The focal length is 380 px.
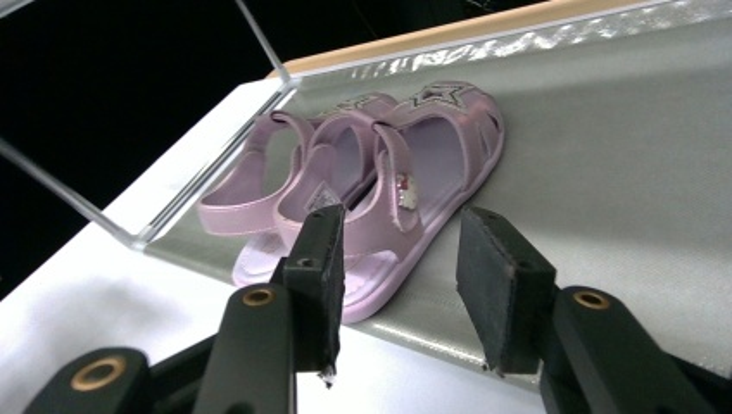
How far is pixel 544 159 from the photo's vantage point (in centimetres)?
20.3

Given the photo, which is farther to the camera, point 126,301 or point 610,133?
point 126,301

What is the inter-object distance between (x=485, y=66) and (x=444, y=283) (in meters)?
0.194

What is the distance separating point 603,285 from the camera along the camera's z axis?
0.482ft

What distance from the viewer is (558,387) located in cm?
6.8

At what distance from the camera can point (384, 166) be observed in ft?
0.528

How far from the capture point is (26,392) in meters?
0.281

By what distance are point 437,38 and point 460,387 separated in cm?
32.8

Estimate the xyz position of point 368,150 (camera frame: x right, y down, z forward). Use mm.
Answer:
(3, -38, 245)

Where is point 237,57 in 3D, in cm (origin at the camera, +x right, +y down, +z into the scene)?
(-34.1, -40.4, 99.8)

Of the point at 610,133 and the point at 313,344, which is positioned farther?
the point at 610,133

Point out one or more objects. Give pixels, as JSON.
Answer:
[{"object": "sandals", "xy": [372, 185]}]

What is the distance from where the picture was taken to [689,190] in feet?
0.513

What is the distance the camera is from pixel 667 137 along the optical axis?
178 millimetres

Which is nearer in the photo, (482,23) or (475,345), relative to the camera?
(475,345)

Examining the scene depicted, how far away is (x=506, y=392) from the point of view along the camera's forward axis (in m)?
0.139

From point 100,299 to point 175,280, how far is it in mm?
91

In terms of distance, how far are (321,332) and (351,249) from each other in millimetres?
80
